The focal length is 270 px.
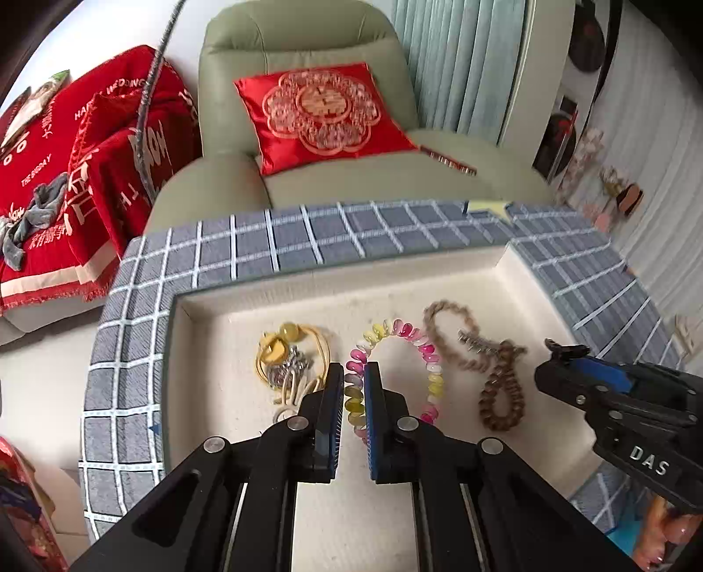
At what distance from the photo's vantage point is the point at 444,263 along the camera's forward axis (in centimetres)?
21.8

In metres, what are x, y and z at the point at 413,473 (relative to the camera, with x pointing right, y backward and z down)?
(0.017, -0.065, 0.049)

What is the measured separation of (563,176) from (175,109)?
2.288 metres

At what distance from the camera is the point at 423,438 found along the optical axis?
0.072 metres

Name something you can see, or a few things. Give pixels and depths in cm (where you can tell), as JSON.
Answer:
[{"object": "red cushion", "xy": [325, 110], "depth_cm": 55.6}, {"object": "cream tray", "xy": [395, 277], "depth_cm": 21.3}, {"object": "pink-and-yellow bead bracelet", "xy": [421, 345]}, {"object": "red blanket", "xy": [66, 154]}]

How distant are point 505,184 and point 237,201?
1.942ft

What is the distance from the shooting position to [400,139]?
2.073ft

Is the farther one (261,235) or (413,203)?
(413,203)

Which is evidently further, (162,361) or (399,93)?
(399,93)

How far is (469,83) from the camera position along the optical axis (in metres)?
0.646

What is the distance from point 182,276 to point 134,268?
0.234 feet

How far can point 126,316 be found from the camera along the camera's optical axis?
18.3 cm

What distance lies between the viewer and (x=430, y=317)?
19.6cm

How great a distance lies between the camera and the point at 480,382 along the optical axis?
170 millimetres

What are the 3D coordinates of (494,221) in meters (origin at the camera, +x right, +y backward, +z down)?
(0.181, -0.306, -0.102)

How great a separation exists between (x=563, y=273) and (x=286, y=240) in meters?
0.324

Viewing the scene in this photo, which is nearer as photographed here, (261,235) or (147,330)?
(147,330)

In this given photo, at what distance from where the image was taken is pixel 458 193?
1.652 feet
